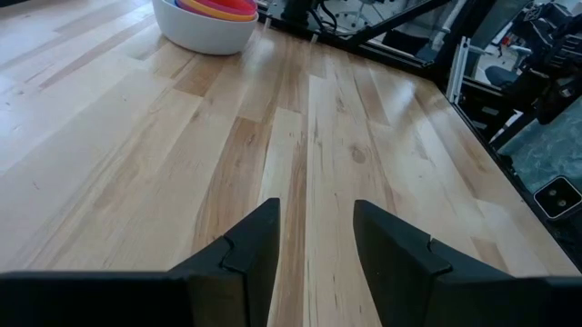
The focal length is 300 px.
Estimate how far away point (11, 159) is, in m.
0.216
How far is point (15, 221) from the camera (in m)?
0.186
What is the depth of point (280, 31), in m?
0.628
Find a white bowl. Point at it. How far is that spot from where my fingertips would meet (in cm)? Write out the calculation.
Where the fingertips would meet: at (320, 219), depth: about 11.0 cm
White bowl: at (209, 35), depth: about 41.8 cm
Forward = object depth - fingertip depth = 41.8 - 11.0 = 30.8 cm
Right of the fingertips: about -13.0 cm
Down from the fingertips: about -20.8 cm
Total distance = sqrt(forward^2 + right^2 + down^2) = sqrt(30.8^2 + (-13.0)^2 + (-20.8)^2) = 39.4 cm
